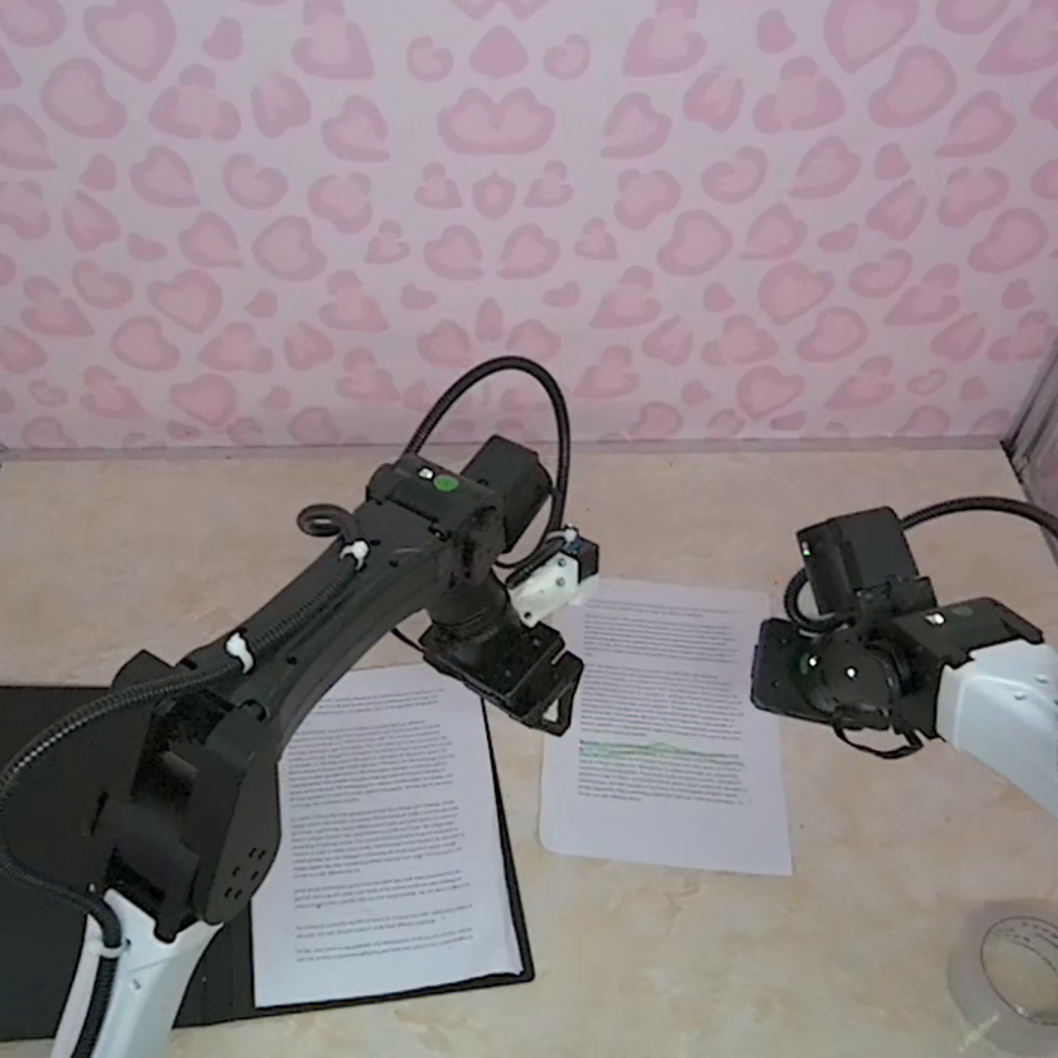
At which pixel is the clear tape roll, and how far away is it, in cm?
(1004, 992), 82.5 cm
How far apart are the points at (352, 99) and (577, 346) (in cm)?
34.2
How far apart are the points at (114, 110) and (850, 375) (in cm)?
78.2
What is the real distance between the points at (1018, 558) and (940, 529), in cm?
43.7
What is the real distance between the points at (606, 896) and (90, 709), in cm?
54.2
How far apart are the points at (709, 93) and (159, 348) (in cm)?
58.2
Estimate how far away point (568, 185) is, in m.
1.03
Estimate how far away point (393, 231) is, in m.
1.06
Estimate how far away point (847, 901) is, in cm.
91.4
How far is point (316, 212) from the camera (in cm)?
104.3
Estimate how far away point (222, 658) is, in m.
0.58
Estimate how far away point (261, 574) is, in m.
1.13
